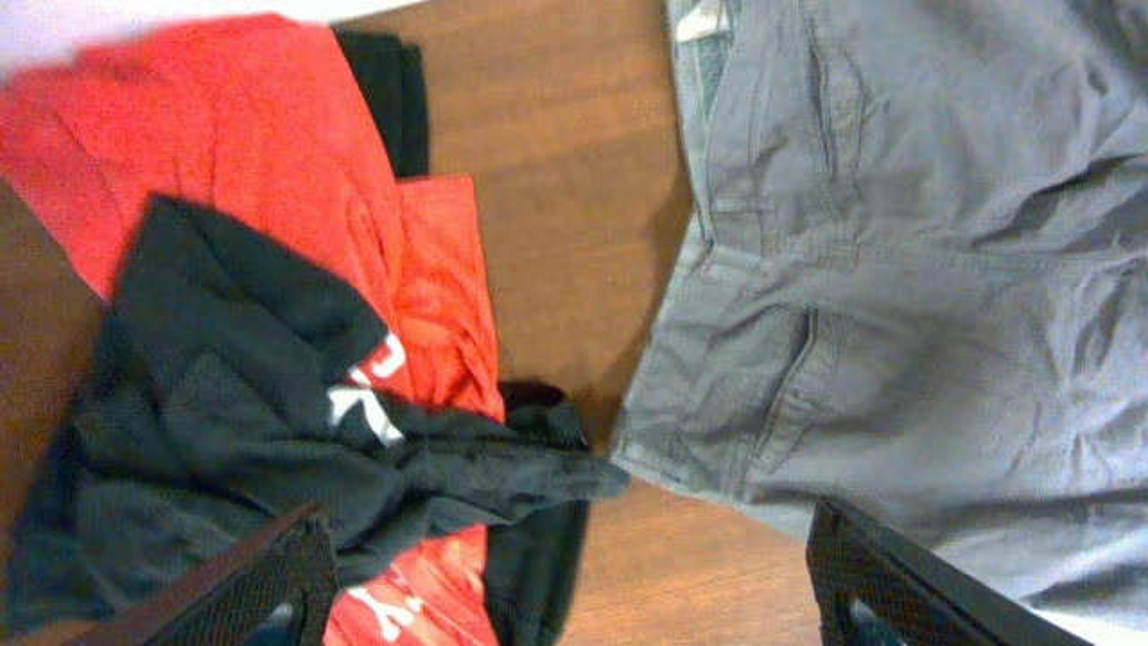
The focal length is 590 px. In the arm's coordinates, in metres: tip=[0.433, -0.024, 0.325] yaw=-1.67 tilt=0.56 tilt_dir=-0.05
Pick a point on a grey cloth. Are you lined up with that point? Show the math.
Grey cloth: at (894, 366)
Going straight down, the gripper lands at: (587, 415)
Gap right in the picture ≈ 0.227 m
Gap up in the picture ≈ 0.038 m
Picture right, in the arm's axes = (cos(yaw), sin(yaw)) = (cos(-1.67), sin(-1.67)) = (-0.099, -0.995)
Picture up, in the arm's axes = (-sin(yaw), cos(yaw)) = (0.995, -0.099)
Move = gap right × picture right + gap up × picture up = 0.227 × (-0.099, -0.995) + 0.038 × (0.995, -0.099) = (0.015, -0.230) m
Target = tip + move = (0.433, -0.024) + (0.015, -0.230) = (0.448, -0.254) m
Length of the move = √(0.015² + (-0.230)²) = 0.230 m
Lined up (within 0.02 m)? 0.230 ≥ 0.02, so no
